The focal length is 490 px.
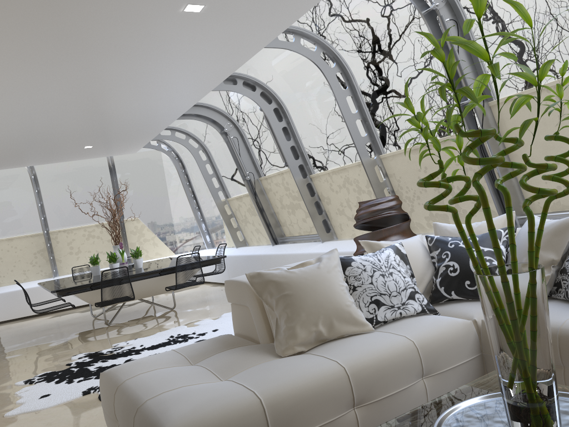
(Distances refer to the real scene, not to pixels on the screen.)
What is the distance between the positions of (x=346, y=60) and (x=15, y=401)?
15.8ft

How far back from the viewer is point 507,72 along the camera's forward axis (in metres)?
4.29

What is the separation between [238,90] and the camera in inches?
268

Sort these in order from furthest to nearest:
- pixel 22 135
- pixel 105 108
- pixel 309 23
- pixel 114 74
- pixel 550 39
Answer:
1. pixel 22 135
2. pixel 105 108
3. pixel 309 23
4. pixel 114 74
5. pixel 550 39

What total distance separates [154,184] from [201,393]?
9306 millimetres

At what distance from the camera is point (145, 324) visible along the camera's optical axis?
714 cm

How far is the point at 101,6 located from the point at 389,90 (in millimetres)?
3129

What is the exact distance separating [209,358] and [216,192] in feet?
23.3

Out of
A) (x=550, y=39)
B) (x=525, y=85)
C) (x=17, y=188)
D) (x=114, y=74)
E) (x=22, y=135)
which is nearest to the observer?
(x=550, y=39)

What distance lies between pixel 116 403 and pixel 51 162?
7.55m

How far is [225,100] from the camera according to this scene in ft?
25.6

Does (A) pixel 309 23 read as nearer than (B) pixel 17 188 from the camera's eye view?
Yes

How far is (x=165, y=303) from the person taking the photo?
8.91 meters

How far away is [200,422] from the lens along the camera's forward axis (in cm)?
199

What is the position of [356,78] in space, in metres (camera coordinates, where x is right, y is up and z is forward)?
(0.84, 1.57, 5.75)

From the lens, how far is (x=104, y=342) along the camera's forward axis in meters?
6.29

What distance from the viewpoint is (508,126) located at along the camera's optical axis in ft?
14.5

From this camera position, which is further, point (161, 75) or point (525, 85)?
point (161, 75)

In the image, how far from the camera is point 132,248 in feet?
36.6

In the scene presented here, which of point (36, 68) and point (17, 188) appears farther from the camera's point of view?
point (17, 188)

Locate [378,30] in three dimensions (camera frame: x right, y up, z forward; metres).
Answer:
(0.98, 1.89, 5.11)

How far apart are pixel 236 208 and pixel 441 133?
17.4 feet

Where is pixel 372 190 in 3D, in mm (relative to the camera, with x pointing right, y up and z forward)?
(1121, 286, 6273)
